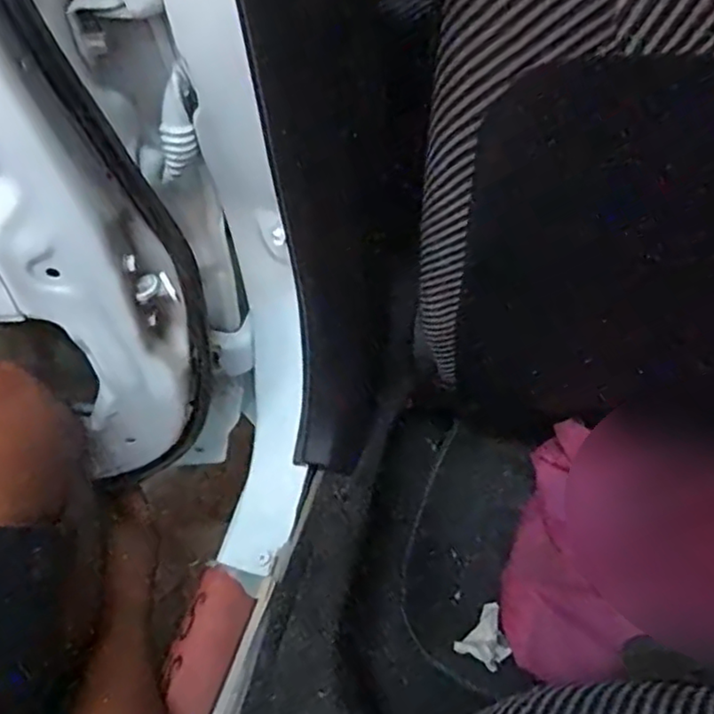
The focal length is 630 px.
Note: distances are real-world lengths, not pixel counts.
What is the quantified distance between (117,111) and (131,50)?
3.8 centimetres

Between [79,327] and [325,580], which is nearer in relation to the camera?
[79,327]

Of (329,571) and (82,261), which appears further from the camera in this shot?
(329,571)

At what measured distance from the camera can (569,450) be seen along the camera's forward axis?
0.61m

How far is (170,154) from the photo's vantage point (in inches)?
16.12

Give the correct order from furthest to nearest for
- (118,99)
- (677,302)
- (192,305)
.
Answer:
(677,302) > (192,305) > (118,99)

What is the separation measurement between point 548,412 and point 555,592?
205 millimetres

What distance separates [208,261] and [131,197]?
0.13 meters

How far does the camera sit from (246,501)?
580 millimetres

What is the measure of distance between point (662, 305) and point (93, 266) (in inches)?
21.87

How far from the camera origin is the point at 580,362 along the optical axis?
2.305 ft

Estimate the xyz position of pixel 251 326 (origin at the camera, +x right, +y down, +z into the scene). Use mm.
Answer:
(-95, -28, 569)

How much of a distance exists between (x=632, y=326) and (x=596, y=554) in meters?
0.25

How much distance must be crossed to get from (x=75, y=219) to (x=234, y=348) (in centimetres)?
22.1

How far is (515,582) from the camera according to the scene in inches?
24.32

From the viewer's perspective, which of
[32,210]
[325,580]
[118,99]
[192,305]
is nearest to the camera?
[32,210]

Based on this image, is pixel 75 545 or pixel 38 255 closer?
pixel 38 255

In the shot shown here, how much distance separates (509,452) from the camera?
28.19 inches

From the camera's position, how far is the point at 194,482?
92.3 centimetres

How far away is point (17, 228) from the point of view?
0.36 metres

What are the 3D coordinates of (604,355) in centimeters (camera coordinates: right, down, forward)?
(27.2, -0.1, 69.0)

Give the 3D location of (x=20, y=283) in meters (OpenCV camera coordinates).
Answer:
(-0.208, -0.045, 0.388)

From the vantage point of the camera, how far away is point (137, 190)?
1.278ft
